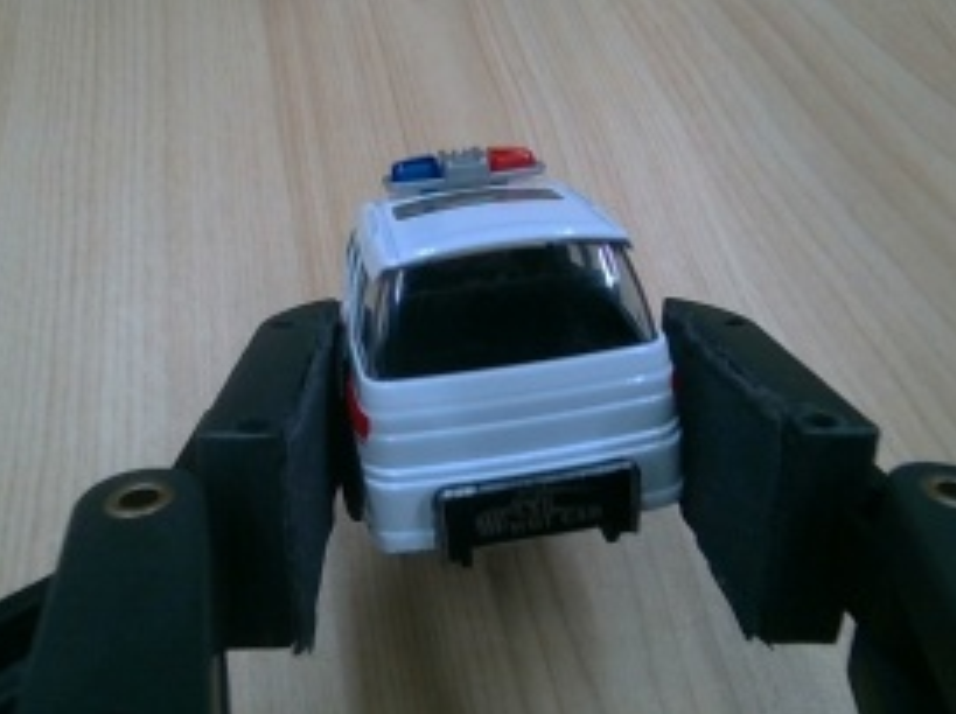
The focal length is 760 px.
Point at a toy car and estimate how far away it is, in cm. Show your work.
Pixel: (506, 355)
Opposite edges: (349, 363), (664, 342)
Apparent size = sqrt((664 - 349)^2 + (363 - 342)^2) = 316 px
Physical size: about 3.4 cm
Depth = focal length * physical size / apparent size = 760 * 3.4 / 316 = 8.2 cm
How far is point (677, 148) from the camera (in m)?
0.176
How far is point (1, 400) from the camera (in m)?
0.134
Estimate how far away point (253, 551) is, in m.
0.070
